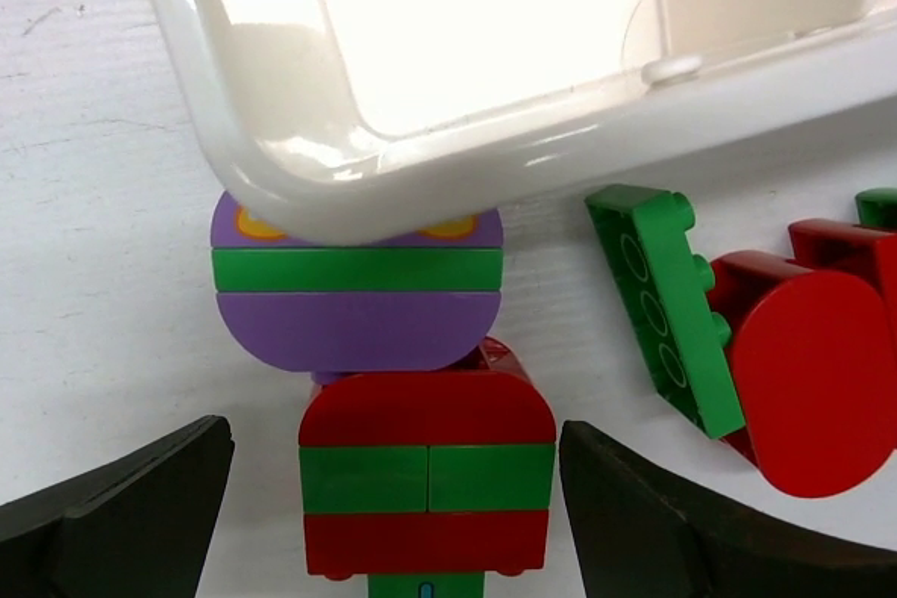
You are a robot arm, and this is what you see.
Put a dot at the midpoint of the green lego seen at <641, 224> and the green brick seen at <349, 480>: is the green brick seen at <349, 480> to the dot's right or left?
Options: left | right
left
Ignoring the half of the frame that the green lego seen at <641, 224> is in, which half remains to look at, left or right?
Options: right | left
left
Trimming the image upward from its lower edge, which of the green lego seen at <641, 224> or the green brick seen at <349, 480> is the last to be trimmed off?
Options: the green lego | the green brick
the green lego
